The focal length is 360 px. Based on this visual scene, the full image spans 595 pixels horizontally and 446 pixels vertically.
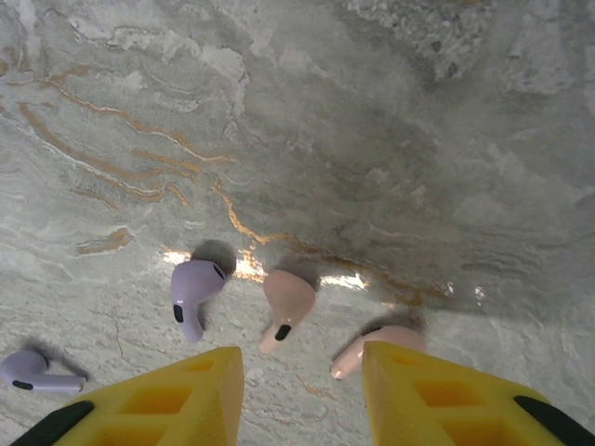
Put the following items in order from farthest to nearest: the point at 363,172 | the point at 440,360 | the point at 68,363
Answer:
the point at 68,363 → the point at 363,172 → the point at 440,360

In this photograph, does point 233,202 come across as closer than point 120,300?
Yes

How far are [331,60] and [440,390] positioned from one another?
0.259 ft

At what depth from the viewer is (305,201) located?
104 millimetres

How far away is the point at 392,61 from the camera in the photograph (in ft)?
0.288

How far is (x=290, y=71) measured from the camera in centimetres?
9.3

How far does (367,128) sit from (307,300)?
2.06 inches

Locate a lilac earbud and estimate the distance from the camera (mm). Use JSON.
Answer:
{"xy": [193, 288], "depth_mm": 109}

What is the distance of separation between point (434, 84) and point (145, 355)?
0.135 meters

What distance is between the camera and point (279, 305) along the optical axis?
10.9 cm

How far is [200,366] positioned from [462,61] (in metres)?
0.092

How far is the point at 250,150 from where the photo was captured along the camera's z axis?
0.336ft

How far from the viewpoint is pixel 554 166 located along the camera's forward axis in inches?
3.47

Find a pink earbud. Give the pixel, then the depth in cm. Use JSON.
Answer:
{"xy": [284, 308], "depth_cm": 10.8}

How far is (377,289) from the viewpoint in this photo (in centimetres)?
10.9

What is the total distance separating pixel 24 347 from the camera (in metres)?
0.152

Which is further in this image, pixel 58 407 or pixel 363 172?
pixel 58 407

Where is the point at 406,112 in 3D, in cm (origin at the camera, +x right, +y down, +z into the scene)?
(2.7, -2.8, 9.1)

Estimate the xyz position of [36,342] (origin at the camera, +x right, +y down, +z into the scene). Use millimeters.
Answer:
(-109, 49, 149)
